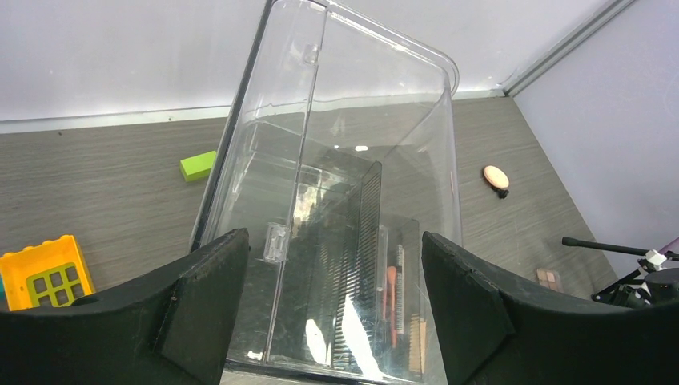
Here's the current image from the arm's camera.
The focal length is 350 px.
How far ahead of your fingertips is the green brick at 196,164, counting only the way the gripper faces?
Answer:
About 26 cm.
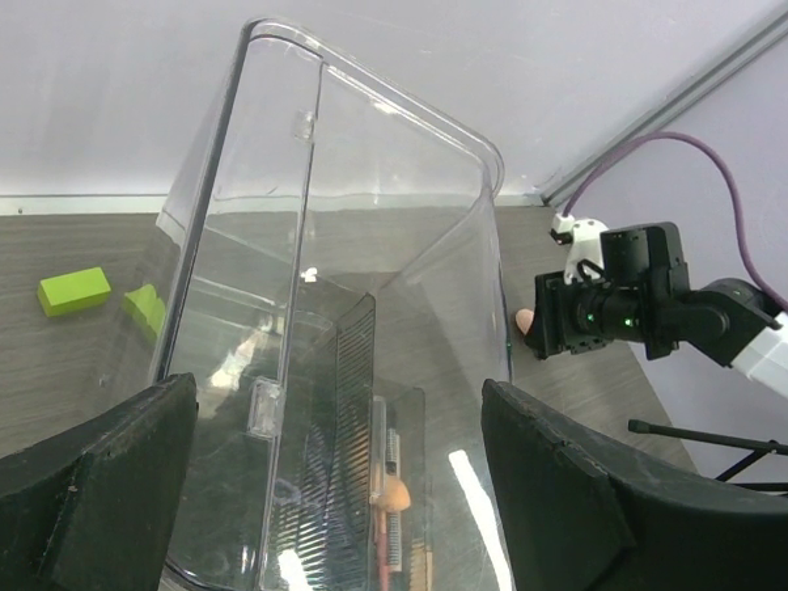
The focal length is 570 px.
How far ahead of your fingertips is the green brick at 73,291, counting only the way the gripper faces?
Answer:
About 23 cm.
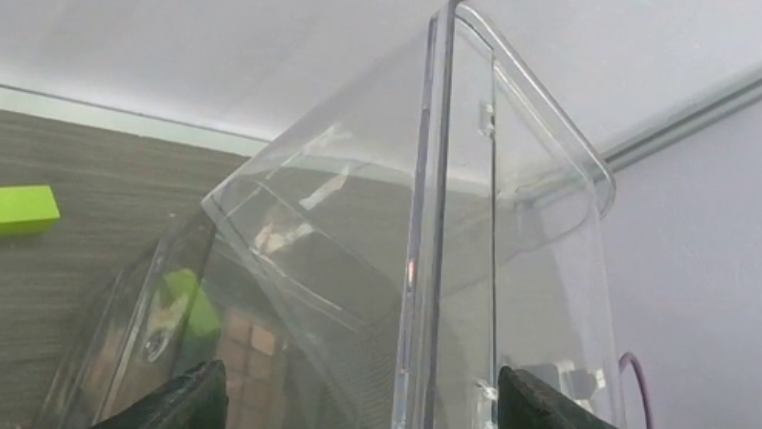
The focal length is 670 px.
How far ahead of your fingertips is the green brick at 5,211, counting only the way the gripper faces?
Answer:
About 23 cm.
